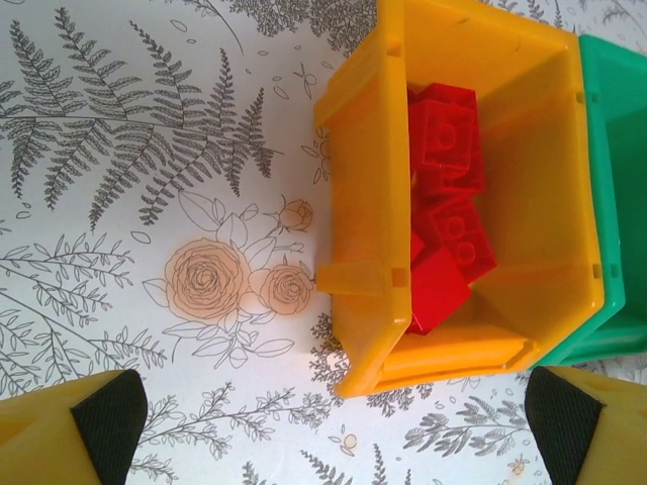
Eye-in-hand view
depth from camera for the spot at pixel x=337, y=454 approx. 8 inches
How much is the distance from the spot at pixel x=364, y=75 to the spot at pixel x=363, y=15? approx. 4 inches
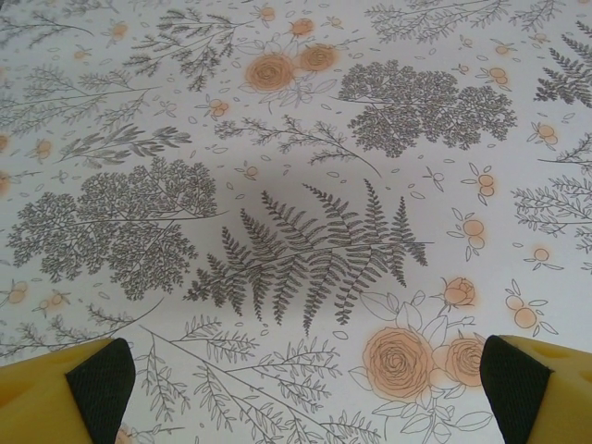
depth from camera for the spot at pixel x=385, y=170 approx. 10 inches
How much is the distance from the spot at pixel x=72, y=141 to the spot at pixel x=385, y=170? approx. 10 inches
